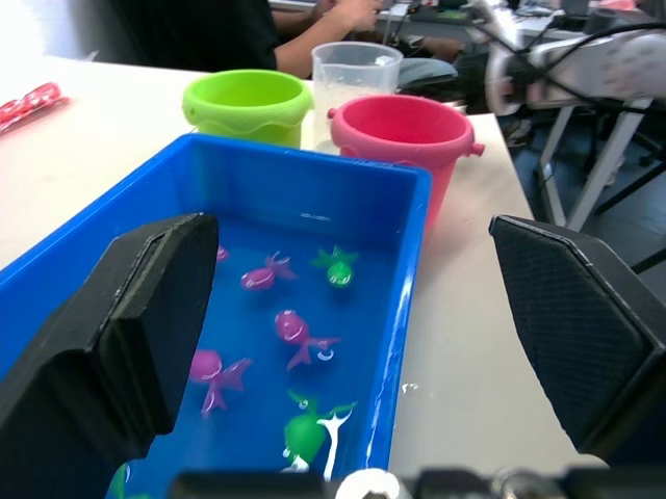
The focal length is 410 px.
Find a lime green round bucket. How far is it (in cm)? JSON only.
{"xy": [253, 109], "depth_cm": 32.8}
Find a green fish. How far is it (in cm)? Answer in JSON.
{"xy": [338, 262], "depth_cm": 29.2}
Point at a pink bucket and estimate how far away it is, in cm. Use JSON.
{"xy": [417, 132], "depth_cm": 36.1}
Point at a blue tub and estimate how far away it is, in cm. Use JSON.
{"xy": [260, 205], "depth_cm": 32.7}
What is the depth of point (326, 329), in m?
0.247
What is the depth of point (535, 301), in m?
0.081
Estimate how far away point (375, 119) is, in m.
0.363
